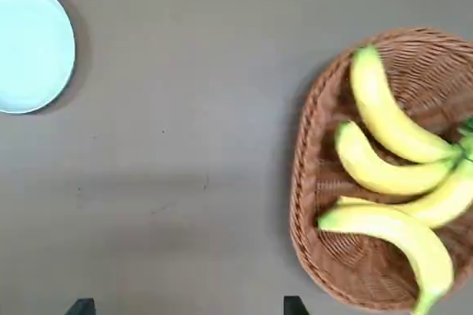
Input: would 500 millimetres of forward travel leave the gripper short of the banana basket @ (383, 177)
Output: No.
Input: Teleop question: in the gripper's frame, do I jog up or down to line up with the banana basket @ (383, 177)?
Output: Up.
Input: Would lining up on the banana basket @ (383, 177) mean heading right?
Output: Yes.
